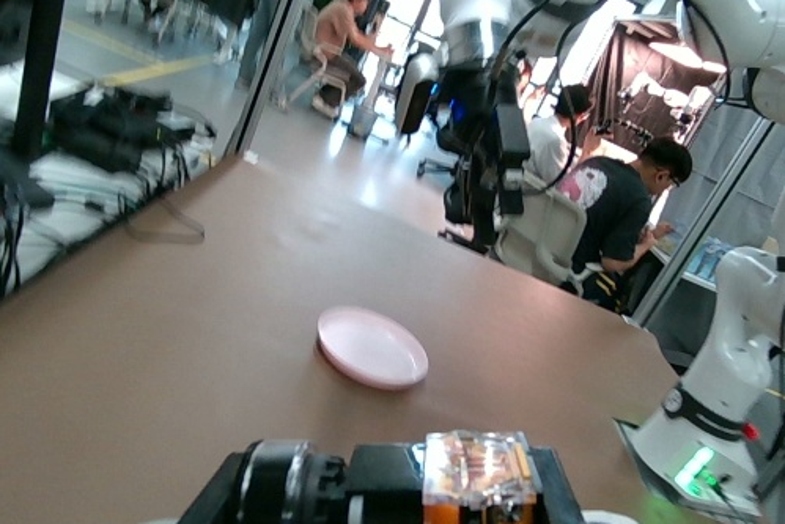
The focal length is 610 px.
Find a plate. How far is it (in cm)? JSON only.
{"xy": [365, 343], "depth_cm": 96.2}
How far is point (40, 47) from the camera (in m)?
0.994
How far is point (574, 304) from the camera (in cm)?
166.4
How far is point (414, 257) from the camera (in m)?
1.452
